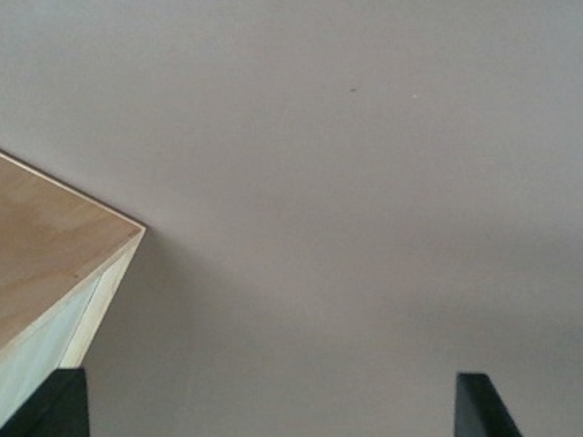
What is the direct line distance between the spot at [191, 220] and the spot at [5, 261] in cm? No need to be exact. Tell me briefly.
approx 16 cm
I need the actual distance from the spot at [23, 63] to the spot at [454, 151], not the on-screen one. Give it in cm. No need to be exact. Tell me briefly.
About 38 cm.
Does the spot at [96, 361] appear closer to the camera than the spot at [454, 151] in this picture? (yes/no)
No.
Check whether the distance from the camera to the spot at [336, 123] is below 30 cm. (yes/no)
No.
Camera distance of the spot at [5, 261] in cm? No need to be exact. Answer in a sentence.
The camera is 47 cm from the spot at [5, 261].
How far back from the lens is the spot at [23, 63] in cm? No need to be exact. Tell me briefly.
56 cm from the camera.
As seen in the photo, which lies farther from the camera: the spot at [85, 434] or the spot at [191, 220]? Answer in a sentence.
The spot at [191, 220] is deeper.
